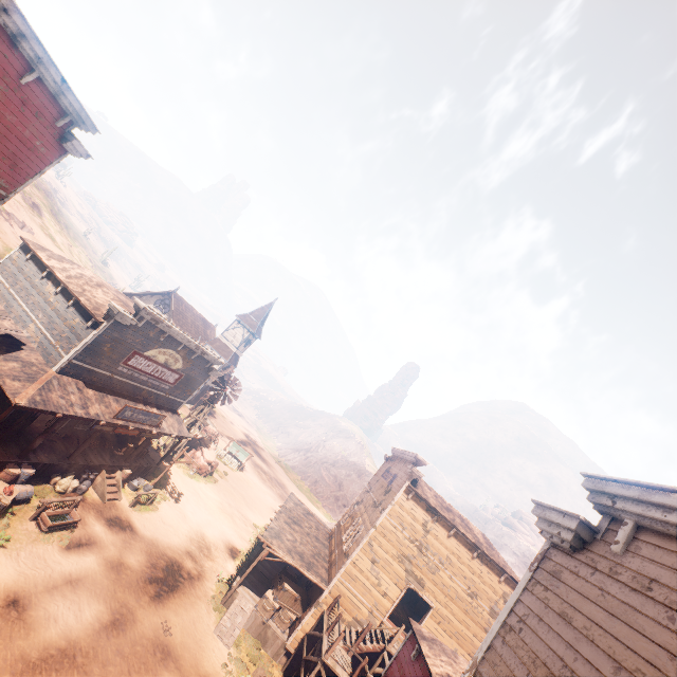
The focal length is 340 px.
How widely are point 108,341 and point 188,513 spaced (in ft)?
44.7

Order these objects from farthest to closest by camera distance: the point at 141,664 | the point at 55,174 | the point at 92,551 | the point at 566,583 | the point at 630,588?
the point at 55,174 > the point at 92,551 > the point at 141,664 > the point at 566,583 > the point at 630,588

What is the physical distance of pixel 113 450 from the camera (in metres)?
20.4

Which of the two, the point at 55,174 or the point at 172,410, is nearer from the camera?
the point at 172,410

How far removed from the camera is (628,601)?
14.3 feet

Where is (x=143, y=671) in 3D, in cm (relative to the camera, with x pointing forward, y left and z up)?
(1193, 688, -1172)

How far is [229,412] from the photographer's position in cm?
6625

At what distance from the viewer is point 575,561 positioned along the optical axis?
542cm

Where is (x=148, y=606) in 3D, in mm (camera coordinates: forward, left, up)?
(14336, 8042, -11357)

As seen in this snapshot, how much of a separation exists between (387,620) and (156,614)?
464 inches

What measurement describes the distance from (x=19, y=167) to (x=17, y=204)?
47636 millimetres

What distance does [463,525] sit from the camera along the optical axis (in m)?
19.8

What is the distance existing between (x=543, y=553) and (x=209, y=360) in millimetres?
21705

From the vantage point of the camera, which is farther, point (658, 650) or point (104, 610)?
point (104, 610)

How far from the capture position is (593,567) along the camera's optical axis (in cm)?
507

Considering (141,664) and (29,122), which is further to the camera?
(141,664)

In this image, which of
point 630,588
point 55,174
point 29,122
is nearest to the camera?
point 630,588

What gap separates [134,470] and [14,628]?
11.6 metres

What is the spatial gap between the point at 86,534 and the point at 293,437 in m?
64.6

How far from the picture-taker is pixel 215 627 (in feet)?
53.1

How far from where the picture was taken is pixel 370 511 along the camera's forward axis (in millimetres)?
21797

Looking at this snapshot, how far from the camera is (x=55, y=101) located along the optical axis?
10.8 m

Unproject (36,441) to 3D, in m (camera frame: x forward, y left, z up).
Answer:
(14.43, 12.87, -4.40)
